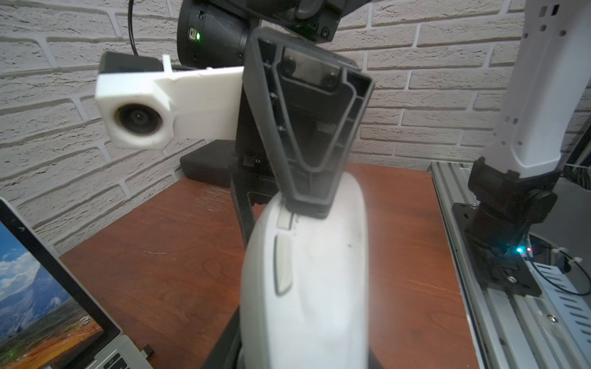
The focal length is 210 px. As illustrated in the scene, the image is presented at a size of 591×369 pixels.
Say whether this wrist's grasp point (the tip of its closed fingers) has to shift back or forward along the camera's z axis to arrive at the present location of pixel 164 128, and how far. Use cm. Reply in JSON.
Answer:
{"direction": "forward", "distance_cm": 2.4}

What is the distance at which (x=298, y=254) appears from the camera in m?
0.067

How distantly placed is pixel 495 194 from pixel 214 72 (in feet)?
1.315

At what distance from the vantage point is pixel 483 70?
1.610 ft

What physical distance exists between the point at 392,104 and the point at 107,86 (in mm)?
640

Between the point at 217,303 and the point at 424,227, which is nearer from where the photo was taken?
the point at 217,303

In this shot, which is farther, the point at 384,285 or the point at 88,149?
the point at 88,149

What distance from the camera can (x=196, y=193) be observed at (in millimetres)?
585

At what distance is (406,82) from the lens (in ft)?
1.812

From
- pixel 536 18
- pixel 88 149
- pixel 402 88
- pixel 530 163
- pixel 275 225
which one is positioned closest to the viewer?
pixel 275 225

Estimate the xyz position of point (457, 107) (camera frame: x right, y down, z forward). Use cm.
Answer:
(43.6, -20.3, 54.1)

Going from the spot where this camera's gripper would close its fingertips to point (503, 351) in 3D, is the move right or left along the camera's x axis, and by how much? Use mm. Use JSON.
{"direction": "right", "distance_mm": 261}

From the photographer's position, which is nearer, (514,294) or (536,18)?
(536,18)

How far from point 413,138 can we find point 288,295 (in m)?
0.682

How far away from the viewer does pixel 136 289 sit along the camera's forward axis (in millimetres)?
348

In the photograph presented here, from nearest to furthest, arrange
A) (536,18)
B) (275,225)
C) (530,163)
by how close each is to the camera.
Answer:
1. (275,225)
2. (536,18)
3. (530,163)

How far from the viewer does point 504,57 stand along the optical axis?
469 millimetres

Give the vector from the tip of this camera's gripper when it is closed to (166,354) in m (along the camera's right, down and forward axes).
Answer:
(-0.160, 0.148, 0.171)

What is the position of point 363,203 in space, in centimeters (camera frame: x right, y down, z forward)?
(2.8, 0.5, 8.2)

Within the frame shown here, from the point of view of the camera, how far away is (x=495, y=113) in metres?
0.523

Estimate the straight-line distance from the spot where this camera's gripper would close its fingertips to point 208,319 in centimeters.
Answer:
26.9

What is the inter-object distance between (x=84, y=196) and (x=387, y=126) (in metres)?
0.802

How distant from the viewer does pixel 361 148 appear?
68.1 cm

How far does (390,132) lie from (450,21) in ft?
0.842

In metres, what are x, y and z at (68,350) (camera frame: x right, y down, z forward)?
(-0.264, 0.178, 0.244)

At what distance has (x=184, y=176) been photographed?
2.207 ft

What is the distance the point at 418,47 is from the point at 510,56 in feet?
0.626
